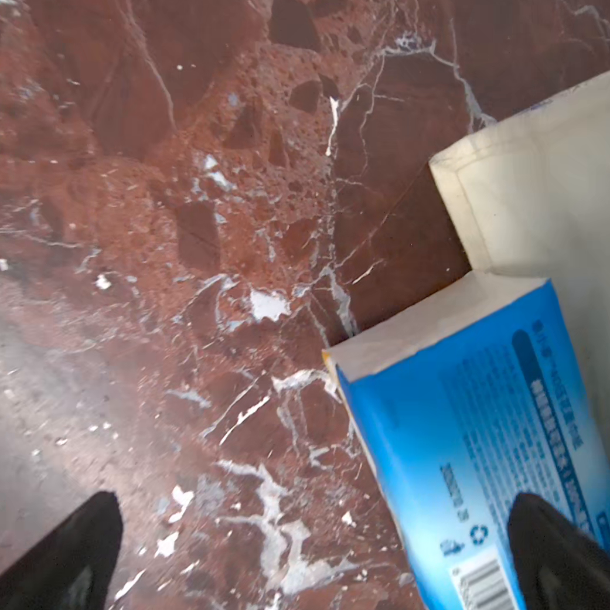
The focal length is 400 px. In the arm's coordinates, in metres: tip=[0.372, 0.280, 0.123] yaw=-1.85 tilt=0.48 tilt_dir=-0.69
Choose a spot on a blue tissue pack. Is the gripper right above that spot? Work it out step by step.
Blue tissue pack: pixel (463, 390)
Where the gripper would land: (270, 383)
Offset right in the image ≈ 0.065 m
Offset up in the image ≈ 0.013 m
Image right, in the arm's axes = (cos(yaw), sin(yaw)) = (cos(-1.85), sin(-1.85)) = (-0.276, -0.961)
Image up, in the arm's axes = (-sin(yaw), cos(yaw)) = (0.961, -0.276)
Move = offset right × image right + offset up × image up = 0.065 × (-0.276, -0.961) + 0.013 × (0.961, -0.276) = (-0.005, -0.066) m
New position = tip + move = (0.372, 0.280) + (-0.005, -0.066) = (0.367, 0.214) m
Length of the move = √((-0.005)² + (-0.066)²) = 0.066 m
Lined up (within 0.02 m)? 0.066 ≥ 0.02, so no
